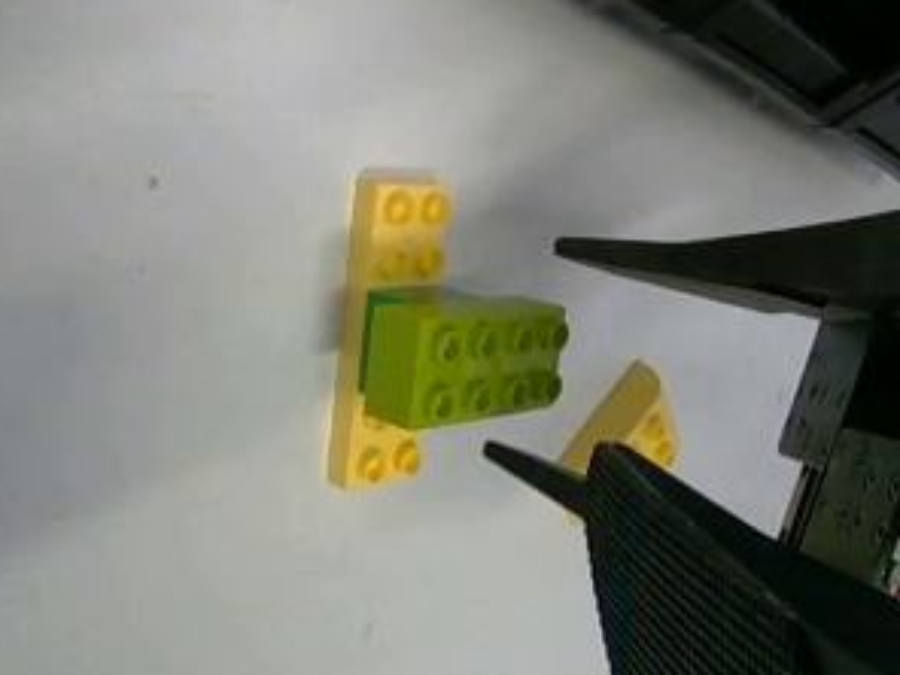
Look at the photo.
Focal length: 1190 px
The true width of the lime-green brick at pixel <451, 354> is 36mm.
From the viewpoint of this photo, the yellow brick at pixel <396, 247> is 361mm away.
The lime-green brick at pixel <451, 354> sits 335mm from the camera.
